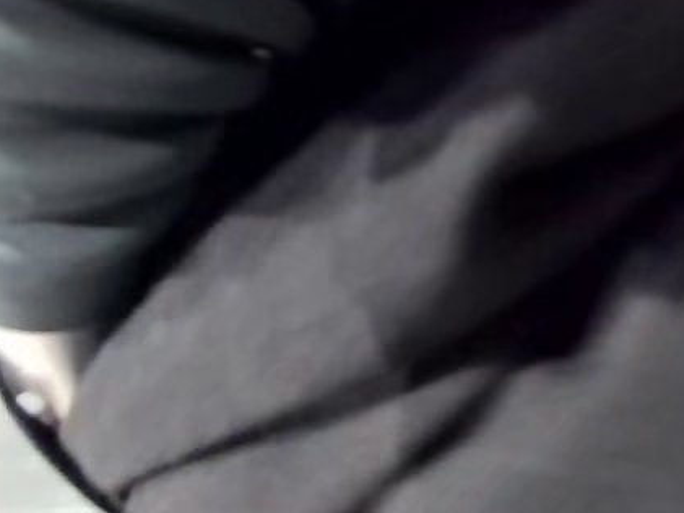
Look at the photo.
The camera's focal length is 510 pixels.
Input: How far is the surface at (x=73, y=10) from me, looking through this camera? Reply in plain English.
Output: I'd estimate 6.9 centimeters.
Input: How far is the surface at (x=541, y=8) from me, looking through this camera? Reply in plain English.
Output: I'd estimate 6.3 centimeters.
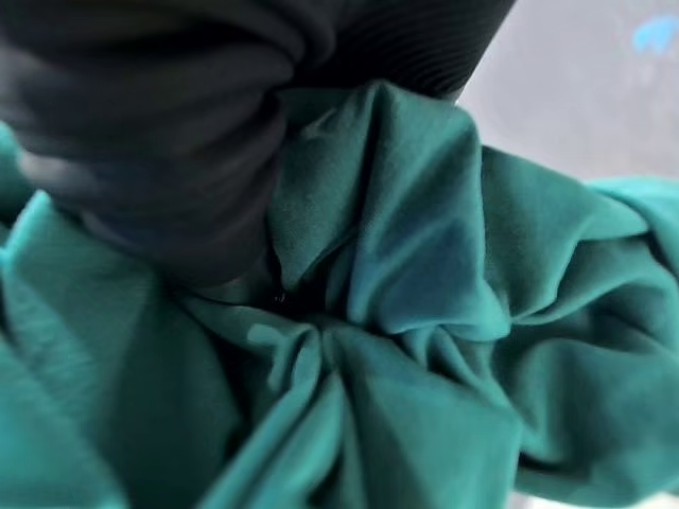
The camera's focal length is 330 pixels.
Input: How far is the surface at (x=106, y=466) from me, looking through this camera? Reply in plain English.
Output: I'd estimate 6.8 centimeters.
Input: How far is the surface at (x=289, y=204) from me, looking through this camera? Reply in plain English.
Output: I'd estimate 7.2 centimeters.
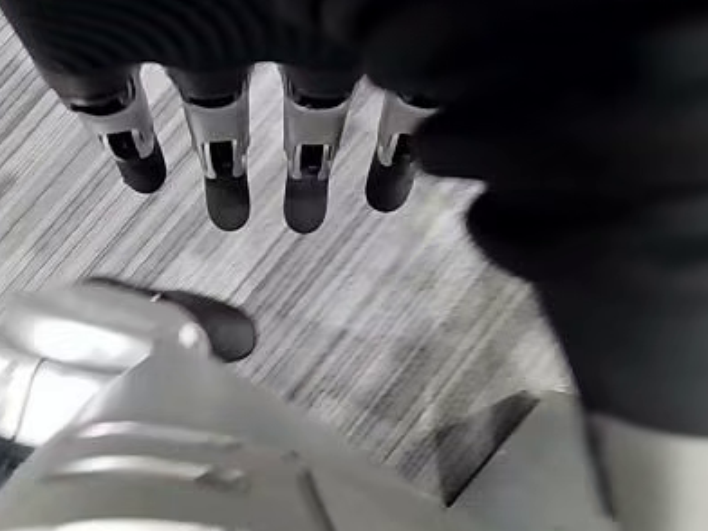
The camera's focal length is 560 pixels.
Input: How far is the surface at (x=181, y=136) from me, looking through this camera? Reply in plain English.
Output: I'd estimate 52.2 centimeters.
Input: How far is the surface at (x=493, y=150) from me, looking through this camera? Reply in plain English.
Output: I'd estimate 6.6 centimeters.
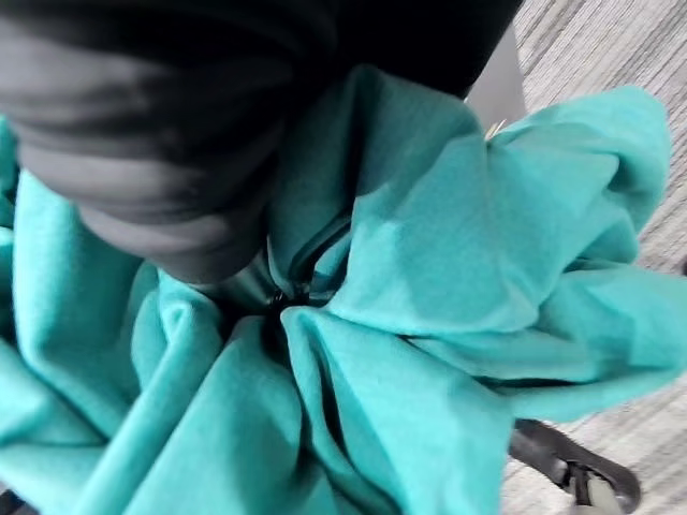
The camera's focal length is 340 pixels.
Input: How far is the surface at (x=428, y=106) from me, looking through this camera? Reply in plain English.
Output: I'd estimate 6.2 centimeters.
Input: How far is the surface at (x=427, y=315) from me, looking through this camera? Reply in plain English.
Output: I'd estimate 6.5 centimeters.
